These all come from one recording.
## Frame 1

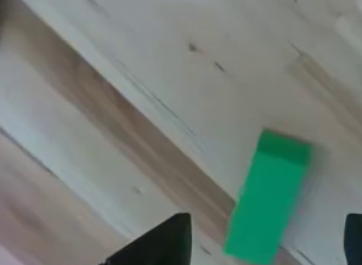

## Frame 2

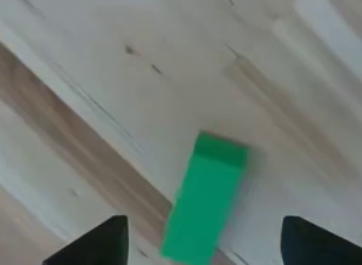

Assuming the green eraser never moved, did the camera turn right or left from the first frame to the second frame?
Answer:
Right
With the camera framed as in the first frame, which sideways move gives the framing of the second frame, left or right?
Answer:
Right
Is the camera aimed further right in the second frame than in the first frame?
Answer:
Yes
